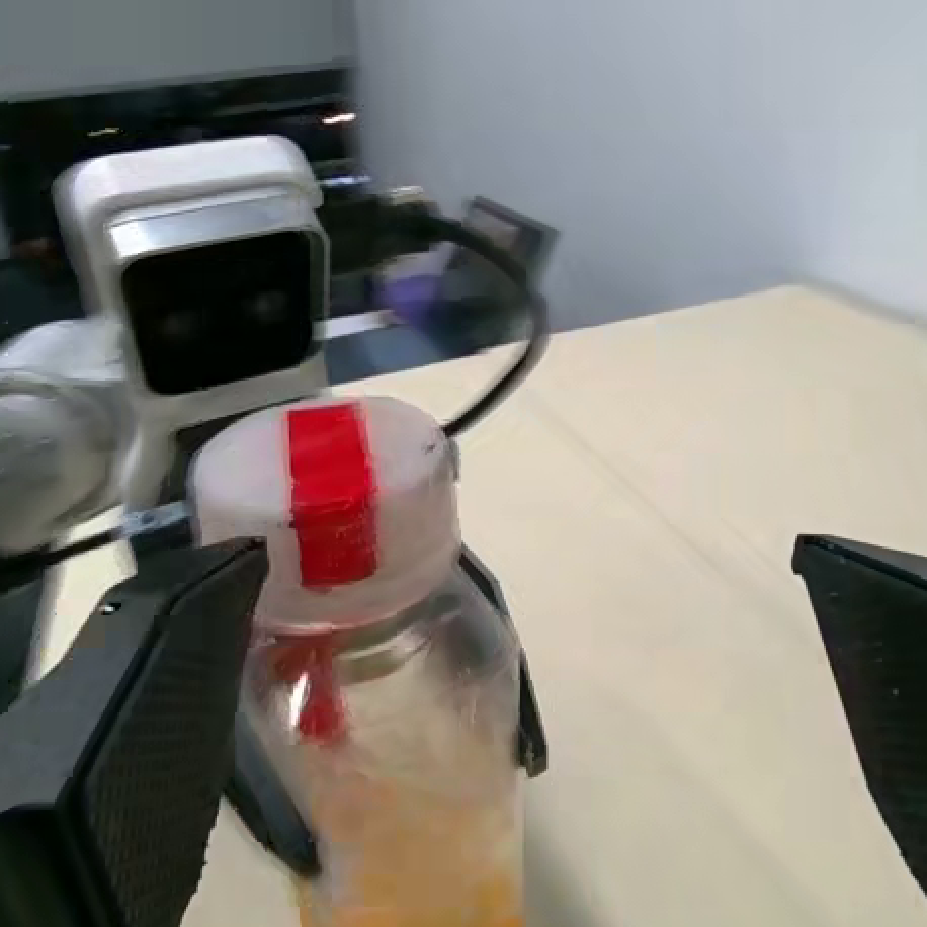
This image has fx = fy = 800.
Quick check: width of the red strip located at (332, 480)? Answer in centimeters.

1.2 centimeters

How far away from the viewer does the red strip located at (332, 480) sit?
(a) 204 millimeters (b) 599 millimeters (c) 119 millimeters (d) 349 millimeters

c

